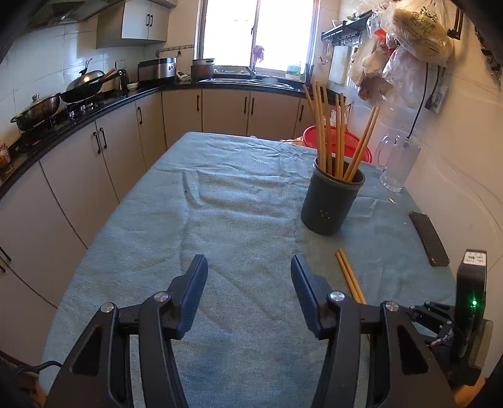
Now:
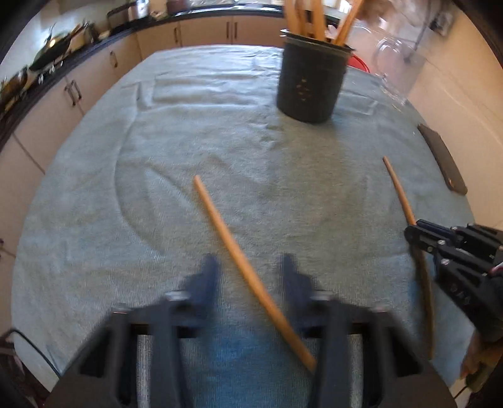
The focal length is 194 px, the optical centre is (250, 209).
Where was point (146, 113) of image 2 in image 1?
[198, 213]
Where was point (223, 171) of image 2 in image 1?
[268, 277]
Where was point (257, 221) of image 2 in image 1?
[292, 312]
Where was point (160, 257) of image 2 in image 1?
[228, 334]
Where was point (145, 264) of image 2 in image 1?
[217, 338]
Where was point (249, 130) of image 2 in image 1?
[284, 244]
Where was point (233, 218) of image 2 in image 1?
[278, 310]
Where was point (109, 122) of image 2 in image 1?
[162, 210]
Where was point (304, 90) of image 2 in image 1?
[324, 213]
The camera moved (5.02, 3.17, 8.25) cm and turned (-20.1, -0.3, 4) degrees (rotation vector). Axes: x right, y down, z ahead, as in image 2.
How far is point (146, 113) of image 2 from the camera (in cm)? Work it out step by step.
Match in image 1: (198, 213)
Lens distortion: too large to triangulate
Depth ≈ 20.1 cm
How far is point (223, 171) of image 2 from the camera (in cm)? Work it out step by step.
Match in image 1: (268, 277)
Lens distortion: small
Without the rotation = (268, 277) rotated by (20.1, 0.3, -4) degrees = (270, 205)
Shift in x = 270 − 223 = 47 px
Pixels from centre = 270 − 250 = 20 px
Depth = (focal length × move right − pixels from centre × move ahead) ÷ shift = (194 × 5.02 − 20 × 8.25) ÷ 47 = (973.88 − 165) ÷ 47 = 808.88 ÷ 47 = 17.2 cm
